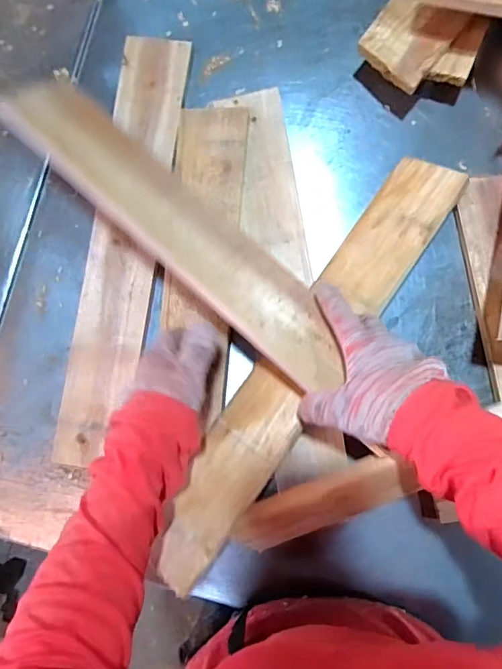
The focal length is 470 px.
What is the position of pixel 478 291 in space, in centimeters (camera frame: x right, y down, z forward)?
(24.7, -4.6, 51.5)

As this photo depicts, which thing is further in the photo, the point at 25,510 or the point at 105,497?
the point at 25,510

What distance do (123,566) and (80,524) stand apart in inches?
1.77

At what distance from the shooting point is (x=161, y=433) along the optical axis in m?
0.396

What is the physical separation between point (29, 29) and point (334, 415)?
23.22 inches

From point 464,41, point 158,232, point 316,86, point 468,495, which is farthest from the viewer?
point 316,86

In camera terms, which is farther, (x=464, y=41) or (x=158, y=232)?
(x=464, y=41)

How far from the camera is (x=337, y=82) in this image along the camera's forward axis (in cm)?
56.0

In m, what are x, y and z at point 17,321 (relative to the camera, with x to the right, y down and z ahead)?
(-0.273, -0.015, 0.554)

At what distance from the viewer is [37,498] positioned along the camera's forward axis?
0.545 metres

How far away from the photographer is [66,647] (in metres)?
0.314

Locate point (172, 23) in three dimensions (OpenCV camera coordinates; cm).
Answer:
(-9.5, -37.3, 56.9)

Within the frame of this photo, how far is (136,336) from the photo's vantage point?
1.748 ft

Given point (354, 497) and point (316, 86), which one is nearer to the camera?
point (354, 497)

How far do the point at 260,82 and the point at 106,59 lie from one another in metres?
0.189

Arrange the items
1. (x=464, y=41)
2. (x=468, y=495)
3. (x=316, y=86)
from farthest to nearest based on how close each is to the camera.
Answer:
(x=316, y=86), (x=464, y=41), (x=468, y=495)

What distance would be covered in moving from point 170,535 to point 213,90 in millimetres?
492

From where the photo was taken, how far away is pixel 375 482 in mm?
430

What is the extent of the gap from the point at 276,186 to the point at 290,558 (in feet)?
1.380

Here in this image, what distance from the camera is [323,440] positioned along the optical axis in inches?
20.22

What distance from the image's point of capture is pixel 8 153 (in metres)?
0.577

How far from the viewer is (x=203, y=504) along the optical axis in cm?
45.6

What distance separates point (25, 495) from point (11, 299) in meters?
0.228
